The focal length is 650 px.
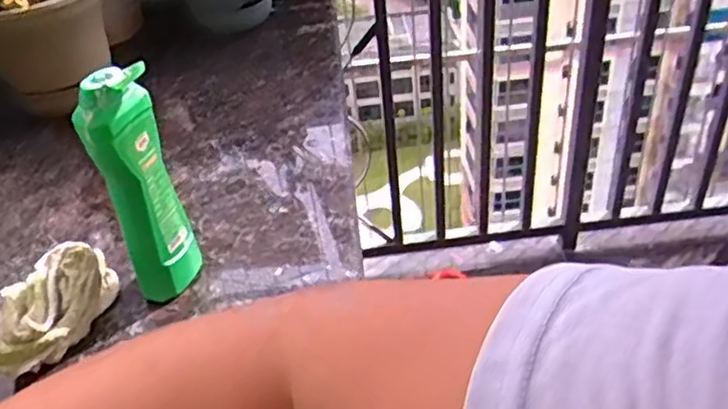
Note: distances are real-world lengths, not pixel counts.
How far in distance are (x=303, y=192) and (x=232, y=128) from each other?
0.606ft

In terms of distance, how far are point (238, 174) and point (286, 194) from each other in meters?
0.075

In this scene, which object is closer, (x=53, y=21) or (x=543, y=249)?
(x=53, y=21)

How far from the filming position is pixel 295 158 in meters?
0.741

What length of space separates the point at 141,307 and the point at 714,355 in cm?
51.7

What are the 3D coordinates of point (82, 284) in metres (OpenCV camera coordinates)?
(-0.233, 0.066, 0.547)

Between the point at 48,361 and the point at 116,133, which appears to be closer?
the point at 116,133

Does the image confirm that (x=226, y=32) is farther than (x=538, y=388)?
Yes

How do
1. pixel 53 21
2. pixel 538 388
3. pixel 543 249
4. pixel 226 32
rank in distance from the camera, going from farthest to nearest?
pixel 543 249 > pixel 226 32 > pixel 53 21 > pixel 538 388

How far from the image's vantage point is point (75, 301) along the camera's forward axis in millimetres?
540

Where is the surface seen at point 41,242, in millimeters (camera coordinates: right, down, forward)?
(-325, 38, 665)

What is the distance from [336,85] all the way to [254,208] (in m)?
0.279

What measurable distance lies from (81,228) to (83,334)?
6.38 inches

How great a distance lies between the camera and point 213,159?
2.494 feet

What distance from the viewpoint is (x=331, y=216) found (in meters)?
0.652

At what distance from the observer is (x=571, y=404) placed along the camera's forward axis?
17.0 centimetres

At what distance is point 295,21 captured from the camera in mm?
1076

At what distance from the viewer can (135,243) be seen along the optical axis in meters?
0.545

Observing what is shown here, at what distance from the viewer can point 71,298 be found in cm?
53.9

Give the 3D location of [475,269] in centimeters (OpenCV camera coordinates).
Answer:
(29.9, 17.4, 175.4)

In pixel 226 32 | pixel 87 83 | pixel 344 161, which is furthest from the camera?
pixel 226 32

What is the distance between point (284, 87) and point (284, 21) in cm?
25.1

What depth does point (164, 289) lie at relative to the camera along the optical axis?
575 millimetres
